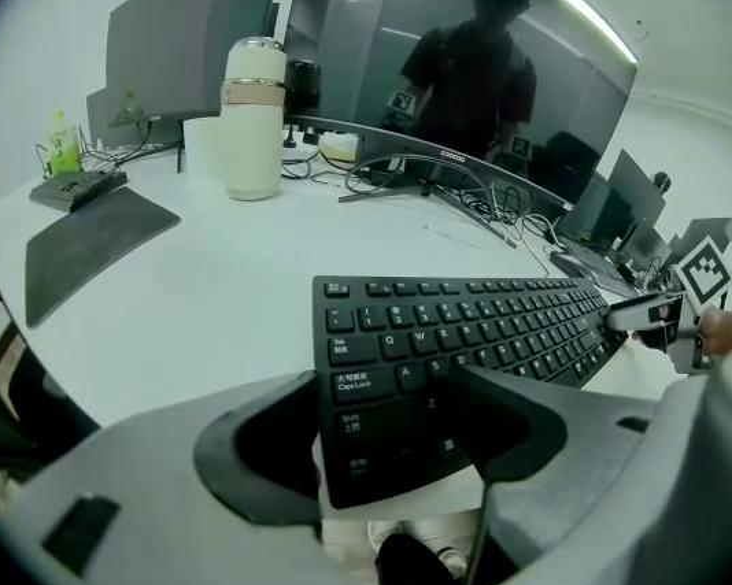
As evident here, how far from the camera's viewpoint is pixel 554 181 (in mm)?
271

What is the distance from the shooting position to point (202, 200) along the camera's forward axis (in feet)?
0.780

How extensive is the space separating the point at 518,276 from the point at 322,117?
0.391 meters

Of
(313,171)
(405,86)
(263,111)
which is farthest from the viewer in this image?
(313,171)

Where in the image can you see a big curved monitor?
(396, 74)

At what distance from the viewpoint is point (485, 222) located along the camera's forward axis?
34.9 cm

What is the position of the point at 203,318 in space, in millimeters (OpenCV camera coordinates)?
(-117, 21, 131)

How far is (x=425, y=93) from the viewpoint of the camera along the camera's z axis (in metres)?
0.219

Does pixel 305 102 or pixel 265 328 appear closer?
pixel 265 328

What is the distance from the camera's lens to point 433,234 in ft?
0.929

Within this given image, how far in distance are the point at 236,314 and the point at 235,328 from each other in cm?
1.2

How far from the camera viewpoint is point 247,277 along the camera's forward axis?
6.52 inches

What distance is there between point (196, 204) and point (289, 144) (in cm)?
35.6

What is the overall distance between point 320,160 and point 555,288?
20.89 inches

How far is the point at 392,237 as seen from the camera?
0.833 feet

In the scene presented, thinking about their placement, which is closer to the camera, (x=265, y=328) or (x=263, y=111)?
(x=265, y=328)

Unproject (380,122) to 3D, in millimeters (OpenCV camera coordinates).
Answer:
(18, -265, 261)

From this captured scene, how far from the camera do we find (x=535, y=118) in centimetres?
20.5
